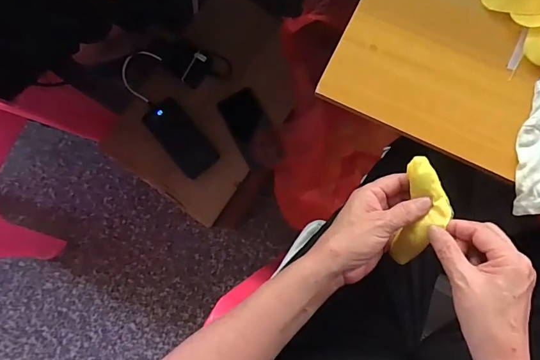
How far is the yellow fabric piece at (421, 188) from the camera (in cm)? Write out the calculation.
Endpoints: (426, 156), (403, 264)
Real size ≈ 10.7 cm
Size in the image = √((426 - 403)² + (264 - 156)²) = 110 px
Focal length ≈ 390 px
Depth = focal length × real size / size in the image = 390 × 10.7 / 110 = 37.9 cm
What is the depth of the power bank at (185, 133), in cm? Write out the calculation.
Endpoints: (151, 104), (206, 170)
Real size ≈ 16.5 cm
Size in the image = √((206 - 151)² + (170 - 104)²) = 86 px
Depth = focal length × real size / size in the image = 390 × 16.5 / 86 = 74.8 cm
